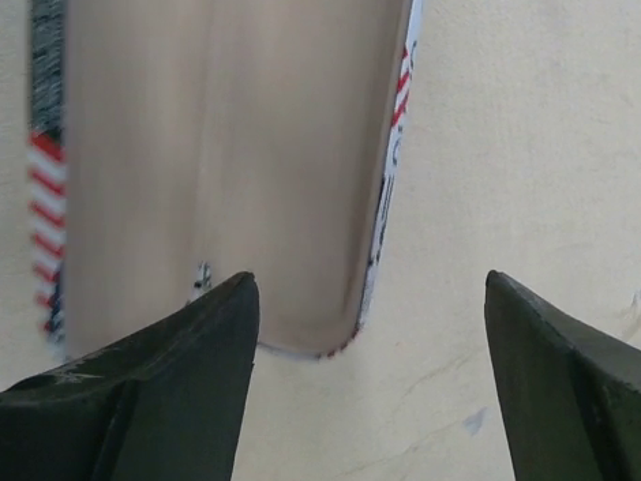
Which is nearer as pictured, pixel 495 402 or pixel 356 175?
pixel 356 175

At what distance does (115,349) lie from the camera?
0.095 meters

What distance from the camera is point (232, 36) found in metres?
0.184

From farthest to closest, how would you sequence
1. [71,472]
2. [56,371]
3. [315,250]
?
[315,250], [56,371], [71,472]

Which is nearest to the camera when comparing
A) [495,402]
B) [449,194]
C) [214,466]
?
[214,466]

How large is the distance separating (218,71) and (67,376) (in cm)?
13.0

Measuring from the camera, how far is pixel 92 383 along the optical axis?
0.255ft

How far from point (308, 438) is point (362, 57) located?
0.174m

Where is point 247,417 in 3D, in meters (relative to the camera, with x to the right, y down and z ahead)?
(-0.031, 0.077, 0.239)

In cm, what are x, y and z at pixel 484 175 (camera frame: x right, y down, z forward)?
(7.9, -3.2, 25.1)

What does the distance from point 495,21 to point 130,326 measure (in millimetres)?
195

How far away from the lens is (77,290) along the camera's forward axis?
0.192 meters

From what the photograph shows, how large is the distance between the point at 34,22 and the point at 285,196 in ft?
0.321

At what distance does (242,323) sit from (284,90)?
10.0 cm

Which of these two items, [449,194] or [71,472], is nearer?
[71,472]

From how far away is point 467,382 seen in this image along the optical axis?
0.295 meters

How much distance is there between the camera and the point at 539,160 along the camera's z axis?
0.263 metres

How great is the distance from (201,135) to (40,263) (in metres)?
0.067

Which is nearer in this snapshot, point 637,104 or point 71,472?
point 71,472

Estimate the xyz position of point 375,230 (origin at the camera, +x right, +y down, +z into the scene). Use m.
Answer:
(0.025, -0.004, 0.235)

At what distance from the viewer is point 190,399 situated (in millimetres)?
98

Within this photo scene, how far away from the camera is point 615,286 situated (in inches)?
12.91

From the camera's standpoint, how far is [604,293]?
32.5 centimetres
